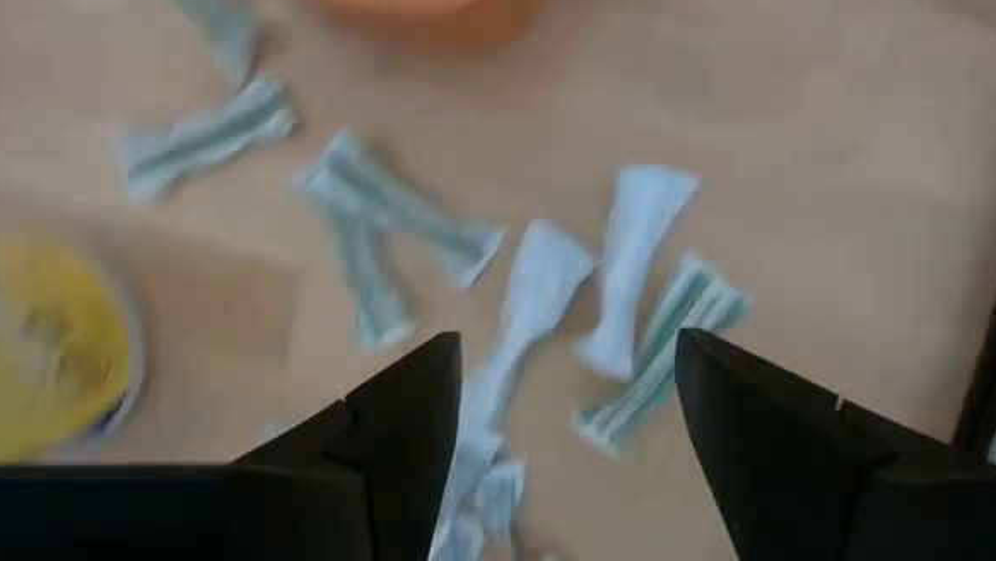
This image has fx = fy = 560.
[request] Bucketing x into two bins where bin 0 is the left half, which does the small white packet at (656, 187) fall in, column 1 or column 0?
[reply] Column 1.
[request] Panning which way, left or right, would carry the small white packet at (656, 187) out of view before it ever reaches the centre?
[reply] Left.
